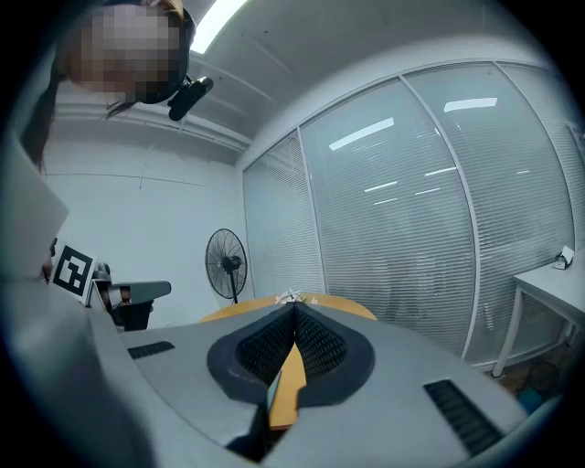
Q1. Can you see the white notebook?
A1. No.

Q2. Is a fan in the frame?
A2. Yes.

